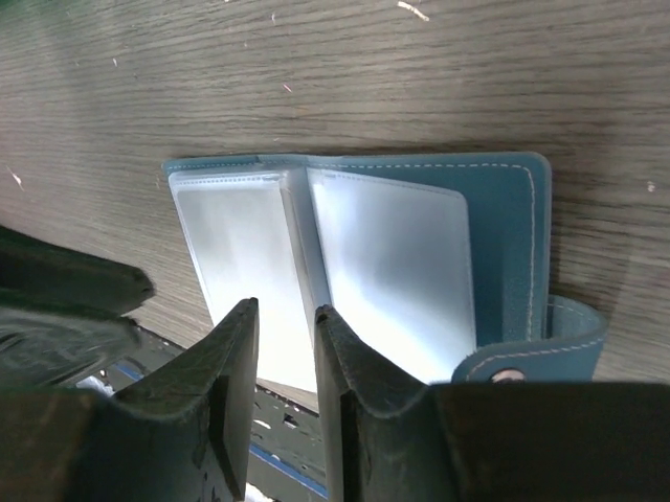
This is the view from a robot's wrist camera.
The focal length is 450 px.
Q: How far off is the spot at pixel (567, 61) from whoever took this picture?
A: 10.5 centimetres
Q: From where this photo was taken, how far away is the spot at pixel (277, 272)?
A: 16.7 centimetres
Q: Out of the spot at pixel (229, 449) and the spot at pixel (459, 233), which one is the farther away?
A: the spot at pixel (459, 233)
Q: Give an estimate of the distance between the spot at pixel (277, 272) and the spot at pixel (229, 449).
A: 8.5 centimetres
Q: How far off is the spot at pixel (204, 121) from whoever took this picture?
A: 17.9 centimetres
